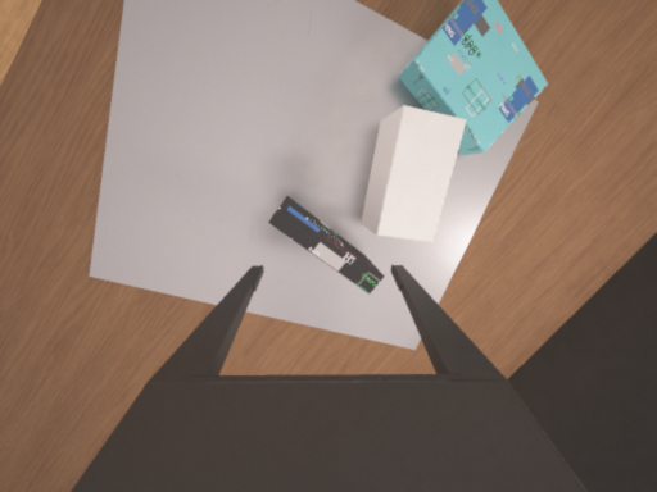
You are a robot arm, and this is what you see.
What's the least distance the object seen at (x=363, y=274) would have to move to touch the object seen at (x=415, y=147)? 2.3 cm
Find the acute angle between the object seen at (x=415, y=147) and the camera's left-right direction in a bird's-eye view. 81°
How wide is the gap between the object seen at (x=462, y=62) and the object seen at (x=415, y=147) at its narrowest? 0.9 cm
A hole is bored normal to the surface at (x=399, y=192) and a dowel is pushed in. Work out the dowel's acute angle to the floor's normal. 0°
